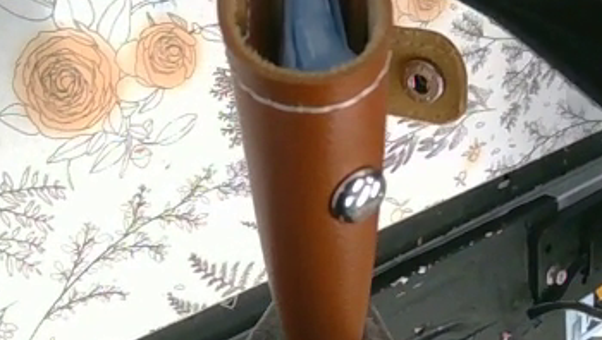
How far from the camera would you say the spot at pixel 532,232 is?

46.4 cm

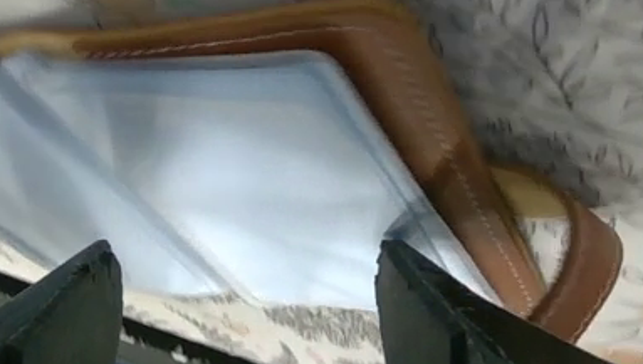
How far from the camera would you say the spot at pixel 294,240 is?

16.2 cm

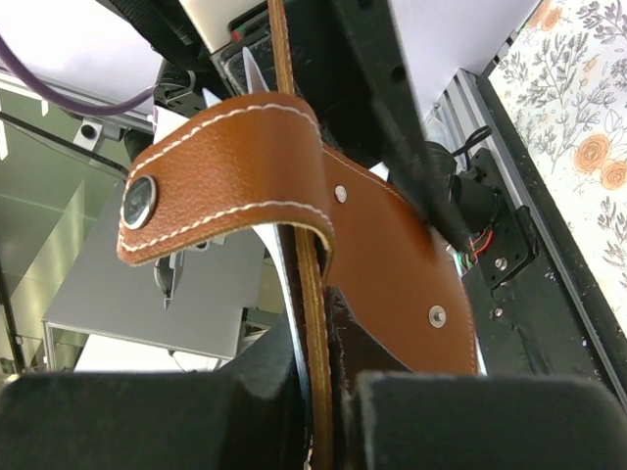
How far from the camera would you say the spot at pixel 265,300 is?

250.1 cm

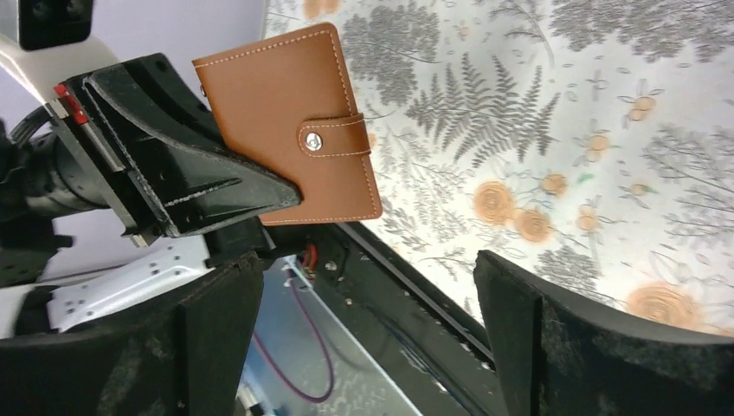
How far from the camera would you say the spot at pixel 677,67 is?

23.7 cm

